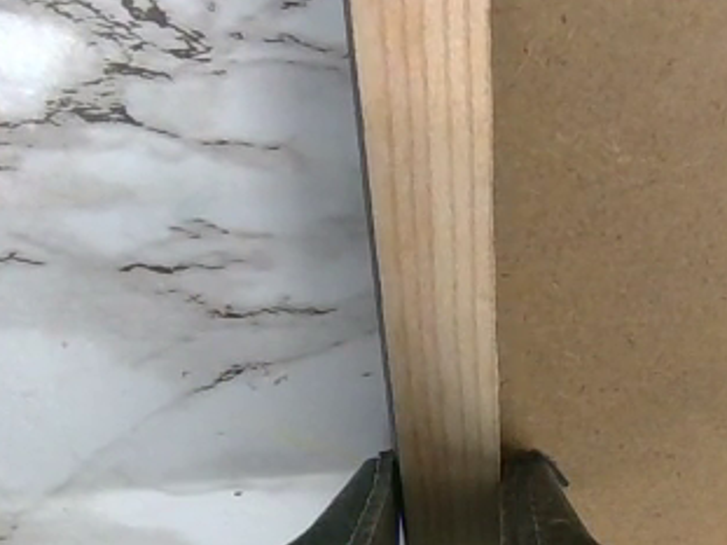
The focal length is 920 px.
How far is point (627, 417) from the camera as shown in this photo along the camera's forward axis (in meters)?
0.146

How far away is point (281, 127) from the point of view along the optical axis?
0.407ft

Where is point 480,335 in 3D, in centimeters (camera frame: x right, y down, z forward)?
(1.5, 0.8, 12.0)

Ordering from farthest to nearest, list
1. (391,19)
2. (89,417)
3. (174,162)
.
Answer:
(89,417) > (174,162) > (391,19)

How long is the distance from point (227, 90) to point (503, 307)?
0.049m

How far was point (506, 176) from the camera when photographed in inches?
4.92

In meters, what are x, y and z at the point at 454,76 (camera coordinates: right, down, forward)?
(0.011, -0.022, 0.107)

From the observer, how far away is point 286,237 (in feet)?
0.434

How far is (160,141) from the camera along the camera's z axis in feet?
0.408

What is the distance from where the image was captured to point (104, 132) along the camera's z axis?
123 mm

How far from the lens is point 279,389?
0.146 m

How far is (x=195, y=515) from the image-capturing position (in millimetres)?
158

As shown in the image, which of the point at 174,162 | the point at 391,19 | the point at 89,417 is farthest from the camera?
the point at 89,417

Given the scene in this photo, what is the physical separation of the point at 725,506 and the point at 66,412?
11.4cm

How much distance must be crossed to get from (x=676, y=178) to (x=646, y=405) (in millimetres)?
40

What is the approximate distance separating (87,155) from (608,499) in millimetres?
100

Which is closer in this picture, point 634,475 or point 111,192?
point 111,192

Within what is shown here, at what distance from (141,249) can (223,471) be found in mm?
42

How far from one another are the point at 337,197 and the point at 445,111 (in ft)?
0.086

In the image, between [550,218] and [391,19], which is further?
[550,218]

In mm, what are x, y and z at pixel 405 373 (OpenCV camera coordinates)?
(6, 13, 123)

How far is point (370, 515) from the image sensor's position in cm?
11.2

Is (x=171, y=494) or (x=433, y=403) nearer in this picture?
(x=433, y=403)
